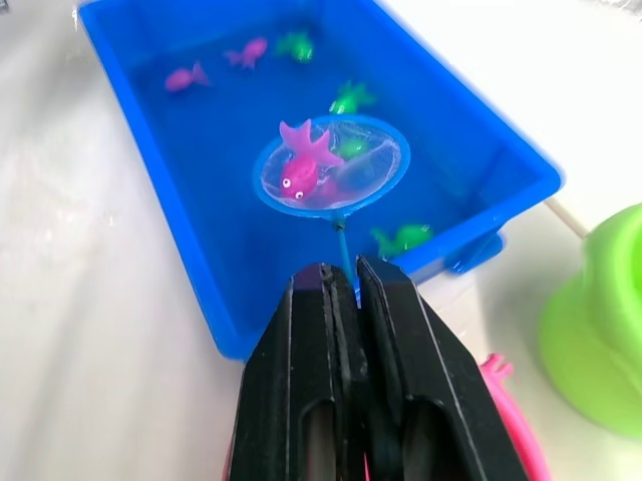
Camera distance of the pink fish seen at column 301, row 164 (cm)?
20.2 centimeters
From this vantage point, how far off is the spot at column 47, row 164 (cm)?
32.9 centimeters
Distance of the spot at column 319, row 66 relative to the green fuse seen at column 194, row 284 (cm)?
Not in frame
